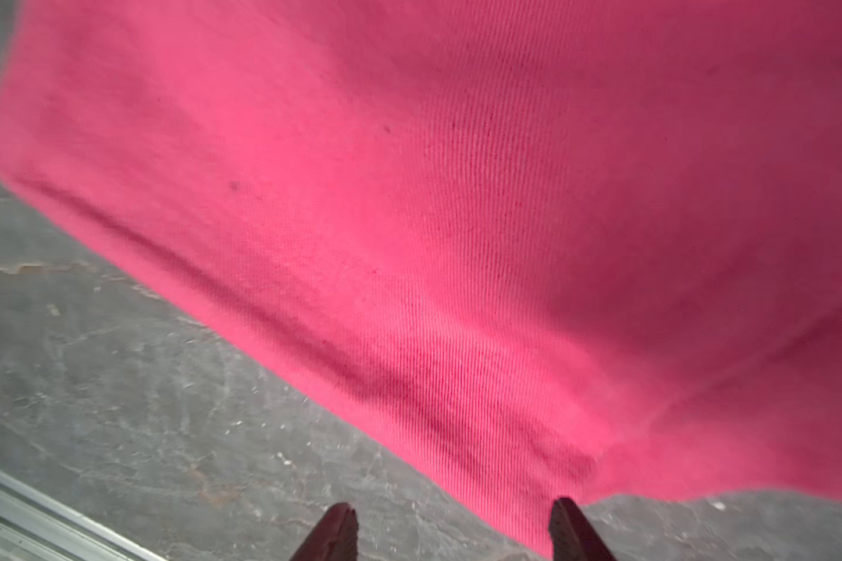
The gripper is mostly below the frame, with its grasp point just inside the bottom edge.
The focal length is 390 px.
Question: Where is the garment at (504, 218) relative to my fingertips, in my own frame? In centimetres, please.
Answer: Right: 2 cm, up: 6 cm, forward: 6 cm

